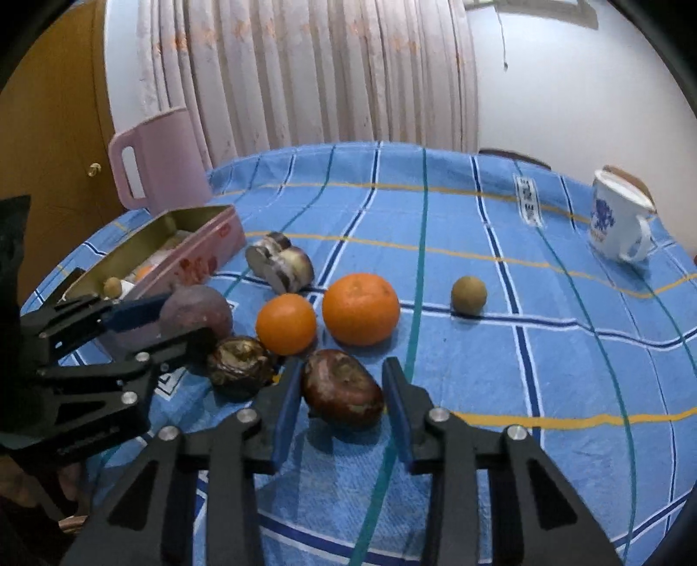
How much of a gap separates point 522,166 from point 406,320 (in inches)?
13.84

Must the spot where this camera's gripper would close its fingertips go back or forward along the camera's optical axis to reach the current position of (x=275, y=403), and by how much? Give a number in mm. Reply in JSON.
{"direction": "back", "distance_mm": 41}

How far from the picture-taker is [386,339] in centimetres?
16.5

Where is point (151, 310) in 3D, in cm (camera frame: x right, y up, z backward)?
(-12.7, -0.8, -14.7)

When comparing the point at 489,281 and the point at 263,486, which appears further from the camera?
the point at 489,281

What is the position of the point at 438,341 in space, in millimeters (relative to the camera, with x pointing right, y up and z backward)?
(62, -27, -158)

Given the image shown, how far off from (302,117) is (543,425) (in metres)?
1.426

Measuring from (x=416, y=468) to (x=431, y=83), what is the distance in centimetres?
223.3

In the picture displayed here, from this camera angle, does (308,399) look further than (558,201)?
No

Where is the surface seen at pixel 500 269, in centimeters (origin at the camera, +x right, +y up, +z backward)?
(14.2, 2.6, -20.6)

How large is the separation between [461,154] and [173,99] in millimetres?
1043

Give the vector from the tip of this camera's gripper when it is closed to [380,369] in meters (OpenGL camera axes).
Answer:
(0.022, -0.005, -0.019)

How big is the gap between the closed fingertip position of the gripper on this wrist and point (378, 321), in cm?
3.7

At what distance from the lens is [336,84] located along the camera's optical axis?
1.065m

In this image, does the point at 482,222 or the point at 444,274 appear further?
the point at 482,222

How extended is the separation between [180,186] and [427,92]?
1888mm

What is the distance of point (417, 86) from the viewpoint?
1340 mm

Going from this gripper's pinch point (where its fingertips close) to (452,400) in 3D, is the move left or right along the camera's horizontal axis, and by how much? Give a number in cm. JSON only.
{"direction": "right", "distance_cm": 5.8}

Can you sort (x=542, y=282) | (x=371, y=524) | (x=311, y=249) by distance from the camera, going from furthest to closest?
(x=311, y=249), (x=542, y=282), (x=371, y=524)

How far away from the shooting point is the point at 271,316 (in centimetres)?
15.1

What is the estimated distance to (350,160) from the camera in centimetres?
39.4

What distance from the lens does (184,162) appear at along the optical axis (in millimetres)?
392

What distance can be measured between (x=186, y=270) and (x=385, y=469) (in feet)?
0.726

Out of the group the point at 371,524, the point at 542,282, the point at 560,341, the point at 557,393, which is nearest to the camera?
the point at 371,524

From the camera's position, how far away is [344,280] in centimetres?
16.4

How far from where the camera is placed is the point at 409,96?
4.409ft

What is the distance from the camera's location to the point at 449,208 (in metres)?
0.306
